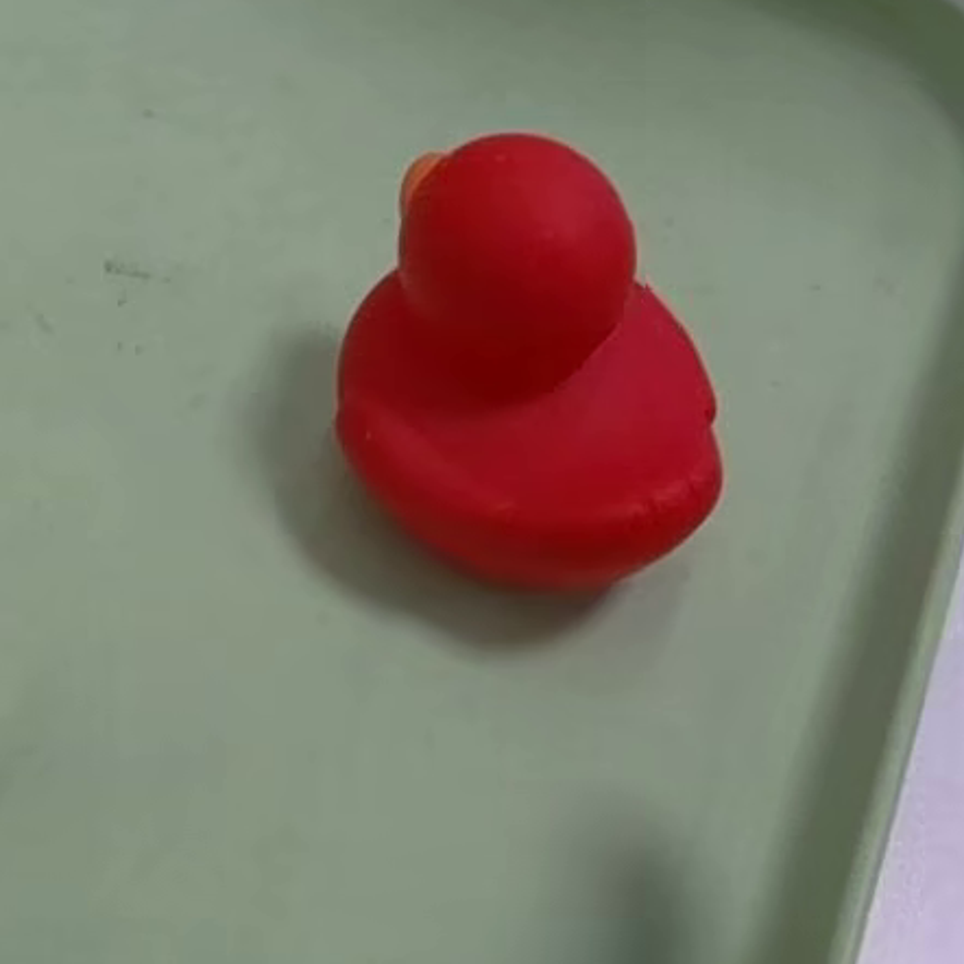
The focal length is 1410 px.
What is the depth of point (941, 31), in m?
0.228
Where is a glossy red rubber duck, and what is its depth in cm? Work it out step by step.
Pixel: (526, 376)
Edge pixels: (406, 175), (610, 583)
Apparent size = √((610 - 406)² + (583 - 175)²) = 456 px
Physical size ≈ 5.1 cm
Depth = focal length · physical size / apparent size = 1410 · 5.1 / 456 = 15.8 cm
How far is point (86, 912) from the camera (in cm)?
14.9
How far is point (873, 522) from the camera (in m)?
0.185
